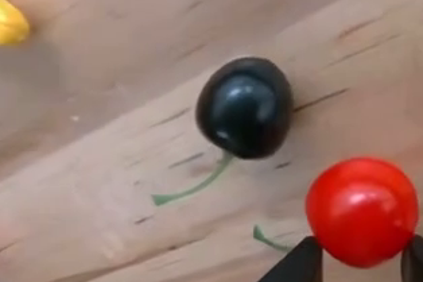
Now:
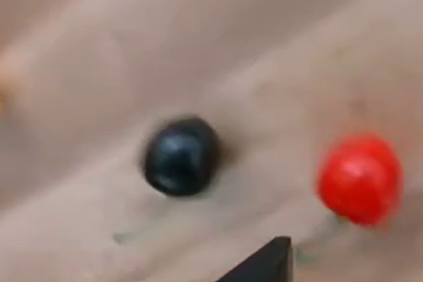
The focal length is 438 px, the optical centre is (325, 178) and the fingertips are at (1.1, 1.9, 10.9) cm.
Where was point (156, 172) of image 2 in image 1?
[214, 122]
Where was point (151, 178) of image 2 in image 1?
[208, 129]
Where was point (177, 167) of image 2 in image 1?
[238, 119]
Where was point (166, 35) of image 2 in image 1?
out of view
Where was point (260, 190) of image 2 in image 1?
[329, 158]
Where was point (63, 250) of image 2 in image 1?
[93, 208]
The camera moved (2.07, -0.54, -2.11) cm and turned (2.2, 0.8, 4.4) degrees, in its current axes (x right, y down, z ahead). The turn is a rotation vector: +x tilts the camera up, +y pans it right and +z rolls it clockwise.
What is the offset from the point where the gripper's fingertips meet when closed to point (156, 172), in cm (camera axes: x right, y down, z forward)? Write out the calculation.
In image 1: (214, 122)
Lens distortion: small
Without the rotation = (214, 122) rotated by (-2.2, -0.8, -4.4) degrees = (205, 148)
Parallax in x = 205 − 156 = 49 px
Pixels from centre = 205 − 325 = -120 px
Depth = (focal length × move right − pixels from centre × move ahead) / parallax = (438 × 2.07 − (-120) × (-2.11)) / 49 = (906.66 − 253.2) / 49 = 653.46 / 49 = 13.3 cm
Right of the camera = (x − centre x) × depth / focal length = (156 − 325) × 13.3 / 438 = -5.1 cm
Down from the camera = (y − centre y) × depth / focal length = (172 − 178) × 13.3 / 438 = -0.2 cm
Offset = (right, down, depth) − fingertips = (-5.1, -0.2, 13.3) − (1.1, 1.9, 10.9) = (-6.2, -2.1, 2.4) cm
If I closed now, would that point be between the fingertips? no
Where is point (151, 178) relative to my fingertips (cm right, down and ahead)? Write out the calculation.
In image 1: (208, 129)
Lens distortion: small
Without the rotation = (208, 129) rotated by (-2.2, -0.8, -4.4) degrees = (199, 155)
Parallax in x = 199 − 151 = 48 px
Pixels from centre = 199 − 325 = -126 px
Depth = (focal length × move right − pixels from centre × move ahead) / parallax = (438 × 2.07 − (-126) × (-2.11)) / 48 = (906.66 − 265.86) / 48 = 640.8 / 48 = 13.3 cm
Right of the camera = (x − centre x) × depth / focal length = (151 − 325) × 13.3 / 438 = -5.3 cm
Down from the camera = (y − centre y) × depth / focal length = (178 − 178) × 13.3 / 438 = 0.0 cm
Offset = (right, down, depth) − fingertips = (-5.3, 0.0, 13.3) − (1.1, 1.9, 10.9) = (-6.4, -1.9, 2.4) cm
If I closed now, would that point be between the fingertips? no
